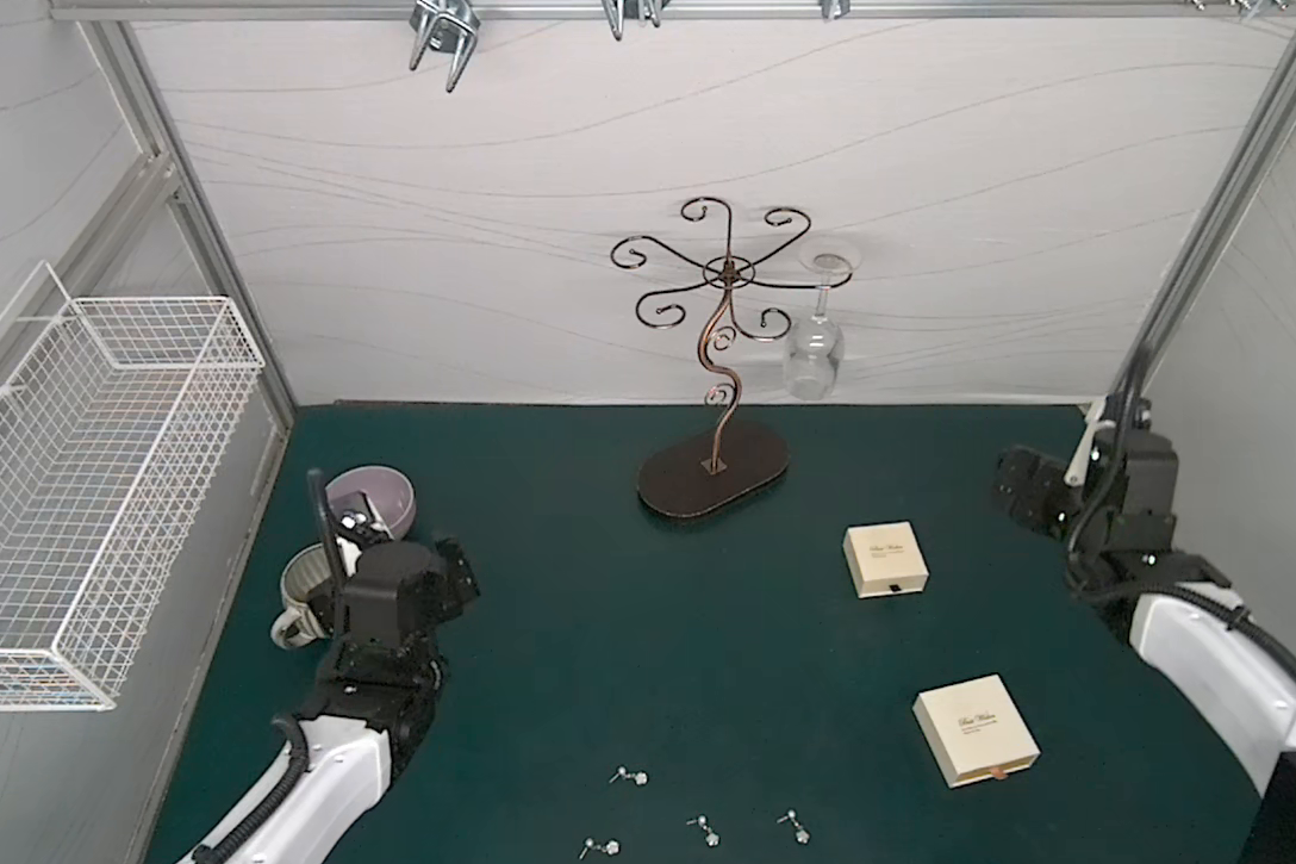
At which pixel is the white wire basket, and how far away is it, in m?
(129, 420), 0.783 m
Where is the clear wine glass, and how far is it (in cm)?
(817, 346), 98.3 cm
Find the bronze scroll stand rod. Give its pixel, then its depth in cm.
(735, 398), 107.3 cm
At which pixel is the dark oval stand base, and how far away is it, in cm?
(692, 474), 114.3 cm
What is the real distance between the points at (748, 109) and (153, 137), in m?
0.632
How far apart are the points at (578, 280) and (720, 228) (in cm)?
21.6
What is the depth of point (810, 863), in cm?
85.2
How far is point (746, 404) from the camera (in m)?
1.065
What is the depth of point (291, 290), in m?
1.098
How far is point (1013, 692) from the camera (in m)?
0.929
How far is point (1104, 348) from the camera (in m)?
1.214
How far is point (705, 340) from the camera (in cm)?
98.2
